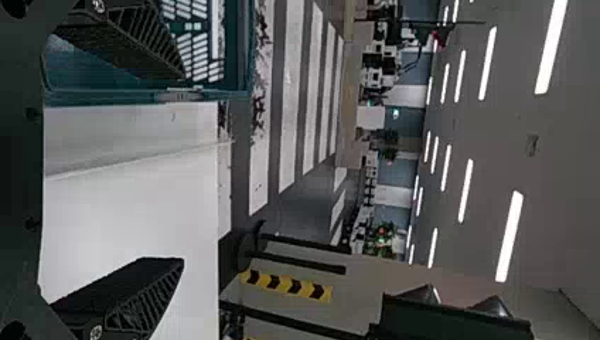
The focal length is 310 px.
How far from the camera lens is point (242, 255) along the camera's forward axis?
259.6cm

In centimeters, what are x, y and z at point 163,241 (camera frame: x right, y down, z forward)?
(-23.9, 12.8, 53.4)

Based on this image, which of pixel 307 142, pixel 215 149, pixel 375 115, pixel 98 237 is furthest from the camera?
pixel 375 115

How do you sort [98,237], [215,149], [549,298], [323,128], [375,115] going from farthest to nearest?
[375,115]
[323,128]
[549,298]
[215,149]
[98,237]

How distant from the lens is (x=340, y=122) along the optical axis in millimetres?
6840

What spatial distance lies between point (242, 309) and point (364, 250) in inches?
377.84

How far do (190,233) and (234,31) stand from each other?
0.386 meters

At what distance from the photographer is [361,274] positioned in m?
2.769

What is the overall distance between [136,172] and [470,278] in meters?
3.101

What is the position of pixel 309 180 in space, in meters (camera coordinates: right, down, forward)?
(0.136, 0.182, 4.653)

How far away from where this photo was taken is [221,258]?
2324mm

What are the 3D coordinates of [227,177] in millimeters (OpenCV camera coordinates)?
(-537, 68, 2261)

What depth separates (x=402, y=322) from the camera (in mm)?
1620

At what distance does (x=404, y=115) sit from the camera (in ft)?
47.151

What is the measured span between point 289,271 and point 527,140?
316.3 centimetres

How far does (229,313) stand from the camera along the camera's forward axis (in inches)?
96.88

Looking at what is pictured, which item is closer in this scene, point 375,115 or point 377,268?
point 377,268

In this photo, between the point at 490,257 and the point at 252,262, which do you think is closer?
the point at 252,262

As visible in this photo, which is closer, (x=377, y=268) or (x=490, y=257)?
(x=377, y=268)

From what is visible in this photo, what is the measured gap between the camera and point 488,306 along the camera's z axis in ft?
5.545

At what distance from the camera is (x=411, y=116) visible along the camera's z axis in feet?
46.794

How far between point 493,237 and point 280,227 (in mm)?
3052

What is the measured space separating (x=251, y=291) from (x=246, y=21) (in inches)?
102.30
